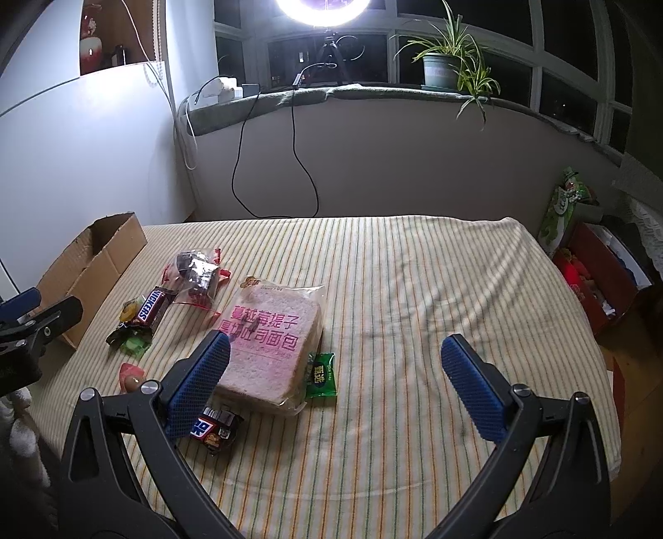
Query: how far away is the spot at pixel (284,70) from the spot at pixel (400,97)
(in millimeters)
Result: 977mm
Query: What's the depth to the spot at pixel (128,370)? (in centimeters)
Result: 17.5cm
